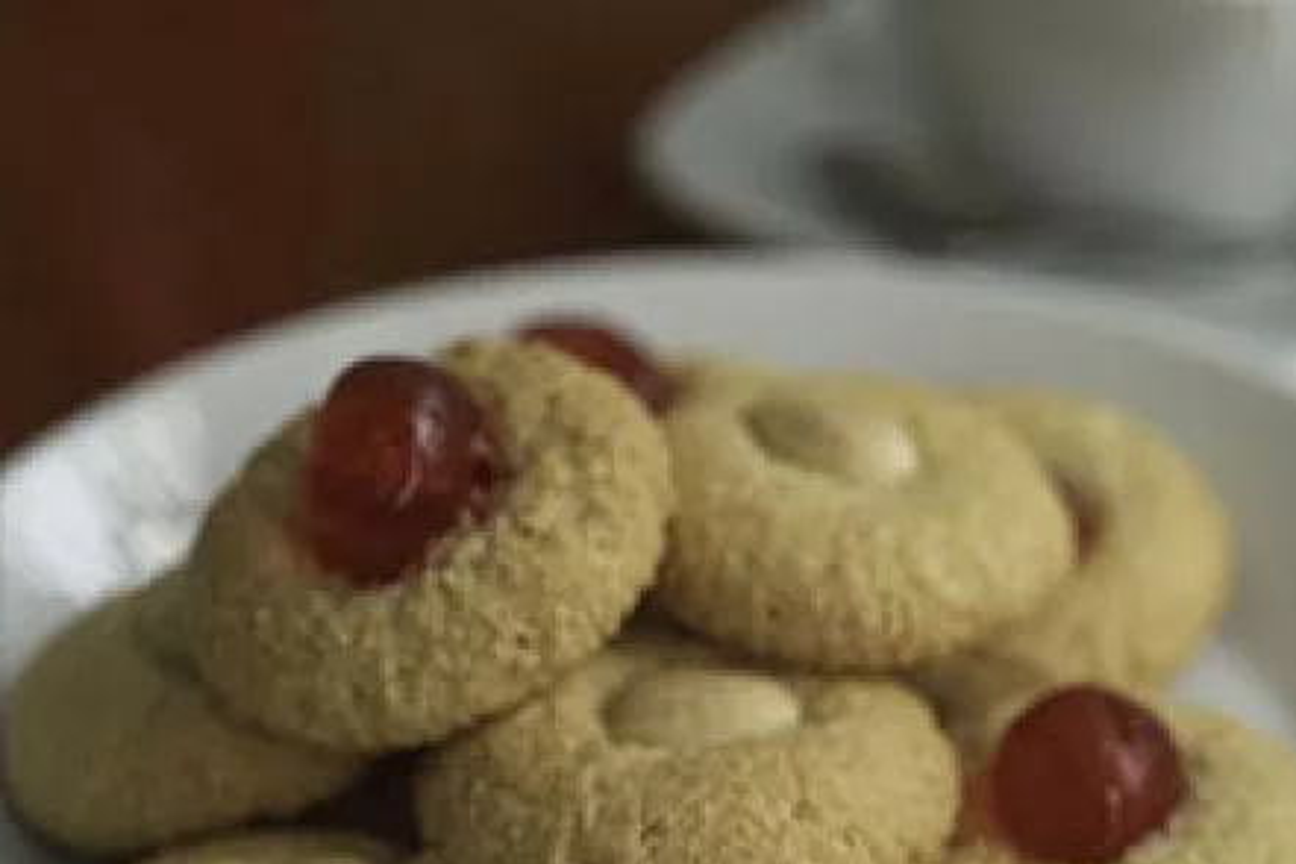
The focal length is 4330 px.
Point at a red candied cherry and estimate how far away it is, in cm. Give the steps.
Pixel: (392, 468)
Opposite edges: (339, 571), (442, 371)
Apparent size = √((442 − 339)² + (571 − 371)²) = 225 px
Actual size ≈ 2.1 cm
Distance = focal length × actual size ÷ apparent size = 4330 × 2.1 ÷ 225 = 40.4 cm
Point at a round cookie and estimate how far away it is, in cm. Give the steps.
Pixel: (692, 800)
Opposite edges: (421, 818), (956, 789)
Apparent size = √((956 − 421)² + (818 − 789)²) = 536 px
Actual size ≈ 4.9 cm
Distance = focal length × actual size ÷ apparent size = 4330 × 4.9 ÷ 536 = 39.6 cm
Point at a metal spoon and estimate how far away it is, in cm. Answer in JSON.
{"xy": [1203, 254], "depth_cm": 54.9}
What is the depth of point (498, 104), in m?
0.605
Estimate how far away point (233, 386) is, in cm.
48.5
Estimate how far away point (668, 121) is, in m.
0.584
